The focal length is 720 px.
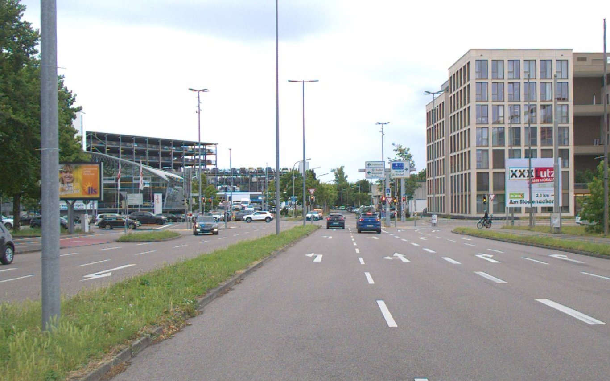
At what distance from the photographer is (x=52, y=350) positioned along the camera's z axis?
650 centimetres

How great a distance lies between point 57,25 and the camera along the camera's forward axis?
316 inches

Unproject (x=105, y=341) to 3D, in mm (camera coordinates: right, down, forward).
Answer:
(-2002, 1451, 7316)

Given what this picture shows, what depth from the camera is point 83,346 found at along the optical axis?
6.61m

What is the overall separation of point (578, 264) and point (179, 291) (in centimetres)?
1445

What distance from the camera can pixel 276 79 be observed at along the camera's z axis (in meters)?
37.9

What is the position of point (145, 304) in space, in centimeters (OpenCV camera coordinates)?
(-223, 152, 1013)

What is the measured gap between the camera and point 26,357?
6.24 meters

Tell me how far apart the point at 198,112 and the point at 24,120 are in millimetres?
26923

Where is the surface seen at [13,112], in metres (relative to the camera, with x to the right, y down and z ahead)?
(-21.21, -5.36, 53.56)

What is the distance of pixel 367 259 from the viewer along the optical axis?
2404 centimetres

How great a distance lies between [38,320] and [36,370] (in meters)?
3.06

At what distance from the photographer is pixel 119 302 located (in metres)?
10.8

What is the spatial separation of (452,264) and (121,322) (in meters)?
14.5

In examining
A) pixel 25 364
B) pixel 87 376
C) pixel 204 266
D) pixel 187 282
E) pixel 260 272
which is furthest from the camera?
pixel 260 272

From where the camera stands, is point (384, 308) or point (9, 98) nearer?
point (384, 308)

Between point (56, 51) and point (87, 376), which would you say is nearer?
point (87, 376)

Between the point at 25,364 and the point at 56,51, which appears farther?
the point at 56,51

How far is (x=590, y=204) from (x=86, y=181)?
3661 cm

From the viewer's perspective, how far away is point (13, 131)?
52679mm

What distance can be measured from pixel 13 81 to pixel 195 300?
4746 cm

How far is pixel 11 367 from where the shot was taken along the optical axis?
6098 millimetres

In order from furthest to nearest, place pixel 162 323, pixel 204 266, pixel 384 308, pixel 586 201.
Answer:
pixel 586 201 → pixel 204 266 → pixel 384 308 → pixel 162 323
